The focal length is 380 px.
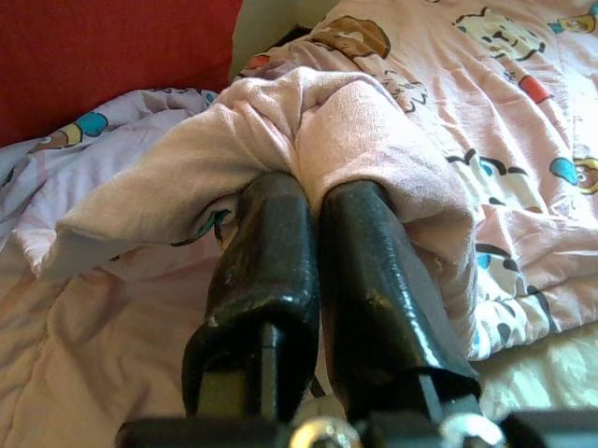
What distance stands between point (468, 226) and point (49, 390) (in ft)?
0.97

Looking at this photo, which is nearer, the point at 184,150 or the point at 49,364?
the point at 184,150

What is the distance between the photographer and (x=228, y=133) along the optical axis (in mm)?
93

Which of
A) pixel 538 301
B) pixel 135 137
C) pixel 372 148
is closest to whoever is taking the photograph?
pixel 372 148

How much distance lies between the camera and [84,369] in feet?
0.90

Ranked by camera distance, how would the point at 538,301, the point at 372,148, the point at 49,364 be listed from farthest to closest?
the point at 538,301
the point at 49,364
the point at 372,148

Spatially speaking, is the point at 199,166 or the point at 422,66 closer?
the point at 199,166

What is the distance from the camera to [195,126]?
96mm

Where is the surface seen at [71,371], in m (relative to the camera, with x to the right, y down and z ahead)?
(-0.162, 0.108, 0.269)

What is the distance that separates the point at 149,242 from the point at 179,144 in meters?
0.03

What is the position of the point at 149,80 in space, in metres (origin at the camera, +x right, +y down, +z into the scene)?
(-0.205, -0.199, 0.521)

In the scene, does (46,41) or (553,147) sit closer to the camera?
(46,41)

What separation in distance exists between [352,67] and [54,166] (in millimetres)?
482

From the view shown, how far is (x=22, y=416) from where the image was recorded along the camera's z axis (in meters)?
0.25

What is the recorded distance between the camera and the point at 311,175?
0.09m

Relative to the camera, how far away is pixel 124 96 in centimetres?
49.8

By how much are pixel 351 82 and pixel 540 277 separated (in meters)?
0.39

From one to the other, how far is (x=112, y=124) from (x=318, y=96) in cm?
45.0

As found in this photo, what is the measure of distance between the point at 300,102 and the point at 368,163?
0.084 feet

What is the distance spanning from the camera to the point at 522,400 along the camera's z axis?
33.7cm

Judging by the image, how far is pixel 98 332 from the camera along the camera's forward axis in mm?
289

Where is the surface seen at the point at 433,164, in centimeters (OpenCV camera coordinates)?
(3.5, -1.5, 9.4)

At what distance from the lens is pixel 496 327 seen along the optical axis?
0.34 m
